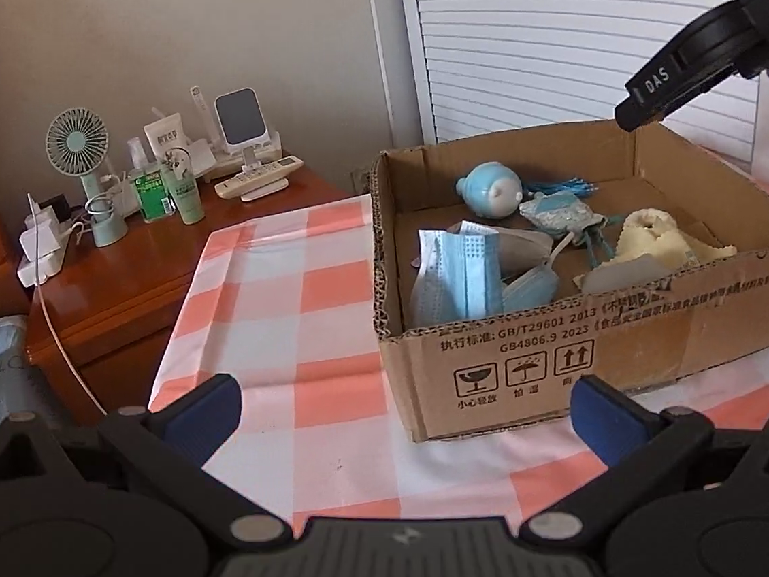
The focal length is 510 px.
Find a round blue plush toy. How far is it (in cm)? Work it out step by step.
Position in the image: (488, 190)
Edges: (475, 168), (510, 214)
Apparent span = √((510 − 475)² + (214 − 168)²) = 58 px
True span ≈ 4.6 cm
Depth = focal length × true span / apparent span = 510 × 4.6 / 58 = 40.4 cm
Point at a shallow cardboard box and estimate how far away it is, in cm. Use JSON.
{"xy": [500, 371], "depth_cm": 23.2}
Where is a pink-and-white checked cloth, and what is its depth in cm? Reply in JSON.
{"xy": [277, 307], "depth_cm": 38.4}
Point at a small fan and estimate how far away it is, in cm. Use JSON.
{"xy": [77, 141], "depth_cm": 61.8}
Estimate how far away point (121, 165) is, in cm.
82.2
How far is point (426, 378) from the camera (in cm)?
22.9
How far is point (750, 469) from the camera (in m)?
0.064
